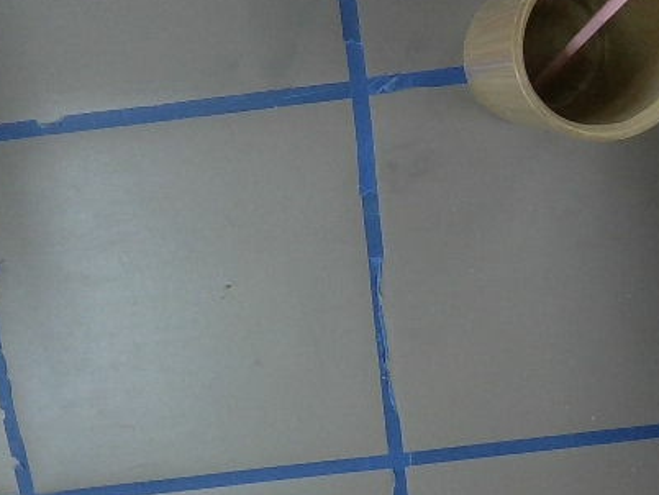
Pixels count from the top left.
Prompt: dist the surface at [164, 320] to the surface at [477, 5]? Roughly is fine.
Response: around 267 mm

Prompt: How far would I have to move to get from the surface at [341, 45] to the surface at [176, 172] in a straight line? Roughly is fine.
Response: around 124 mm

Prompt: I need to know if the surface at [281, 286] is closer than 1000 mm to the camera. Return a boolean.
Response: true

